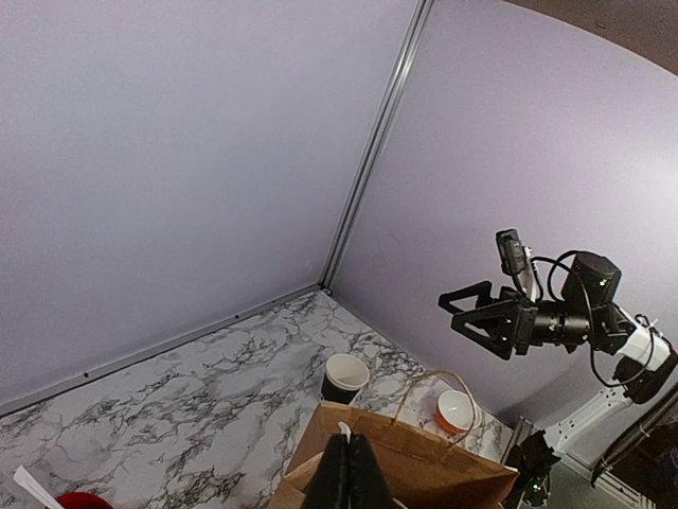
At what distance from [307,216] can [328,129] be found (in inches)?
9.27

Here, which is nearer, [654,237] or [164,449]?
[164,449]

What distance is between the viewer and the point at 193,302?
750mm

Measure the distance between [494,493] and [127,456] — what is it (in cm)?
56.8

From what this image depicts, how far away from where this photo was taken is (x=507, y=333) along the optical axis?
14.56 inches

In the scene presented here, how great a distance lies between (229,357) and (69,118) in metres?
0.58

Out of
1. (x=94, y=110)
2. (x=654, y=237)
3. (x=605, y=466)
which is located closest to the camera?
(x=94, y=110)

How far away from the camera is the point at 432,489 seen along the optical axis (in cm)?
39.5

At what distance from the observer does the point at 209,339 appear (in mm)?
778

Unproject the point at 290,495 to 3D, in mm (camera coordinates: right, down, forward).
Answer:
(-50, 215, 279)

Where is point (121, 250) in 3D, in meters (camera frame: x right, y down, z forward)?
(-0.391, -0.018, 0.541)

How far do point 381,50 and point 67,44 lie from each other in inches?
27.17

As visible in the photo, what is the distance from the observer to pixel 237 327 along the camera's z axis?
2.778ft

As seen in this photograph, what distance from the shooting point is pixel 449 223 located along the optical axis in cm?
87.9

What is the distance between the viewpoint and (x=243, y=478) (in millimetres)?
523

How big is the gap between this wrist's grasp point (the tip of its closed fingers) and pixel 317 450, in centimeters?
27.1

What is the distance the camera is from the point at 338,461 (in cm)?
7.8

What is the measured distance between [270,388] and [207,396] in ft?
0.45

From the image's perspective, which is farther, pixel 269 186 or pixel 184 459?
pixel 269 186

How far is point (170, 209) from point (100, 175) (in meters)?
0.15

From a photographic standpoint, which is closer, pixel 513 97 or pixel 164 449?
pixel 164 449

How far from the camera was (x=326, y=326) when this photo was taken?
960 mm

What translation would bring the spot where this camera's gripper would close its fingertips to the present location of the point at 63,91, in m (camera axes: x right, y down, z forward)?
(-0.375, -0.278, 0.242)

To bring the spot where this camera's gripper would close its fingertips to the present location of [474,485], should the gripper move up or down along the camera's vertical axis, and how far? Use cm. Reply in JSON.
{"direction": "down", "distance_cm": 22.6}

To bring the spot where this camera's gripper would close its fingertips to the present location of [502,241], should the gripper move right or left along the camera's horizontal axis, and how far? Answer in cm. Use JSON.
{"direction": "right", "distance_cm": 18.8}

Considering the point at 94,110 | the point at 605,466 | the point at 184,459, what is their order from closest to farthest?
1. the point at 94,110
2. the point at 184,459
3. the point at 605,466

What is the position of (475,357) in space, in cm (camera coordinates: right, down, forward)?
(35.5, 26.3, 91.2)
